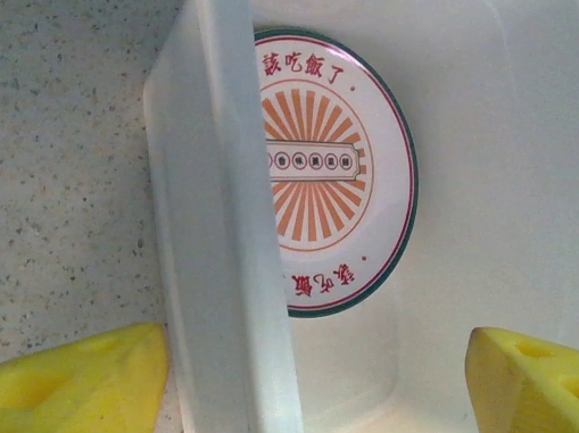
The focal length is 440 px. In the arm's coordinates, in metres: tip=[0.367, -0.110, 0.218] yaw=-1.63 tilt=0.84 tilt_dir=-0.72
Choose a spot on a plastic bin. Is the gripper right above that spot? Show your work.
Plastic bin: pixel (472, 11)
Spot straight below the gripper: (256, 331)
Offset right in the picture ≈ 0.166 m
Offset up in the picture ≈ 0.169 m
Picture right, in the arm's axes = (cos(yaw), sin(yaw)) = (cos(-1.63), sin(-1.63)) = (-0.059, -0.998)
Picture up, in the arm's axes = (-sin(yaw), cos(yaw)) = (0.998, -0.059)
Move = offset right * picture right + offset up * picture up = 0.166 * (-0.059, -0.998) + 0.169 * (0.998, -0.059) = (0.159, -0.176) m
Target = tip + move = (0.367, -0.110) + (0.159, -0.176) = (0.526, -0.286) m
Length of the move = sqrt(0.159^2 + (-0.176)^2) = 0.237 m
Lined up (within 0.02 m)? 0.237 >= 0.02, so no
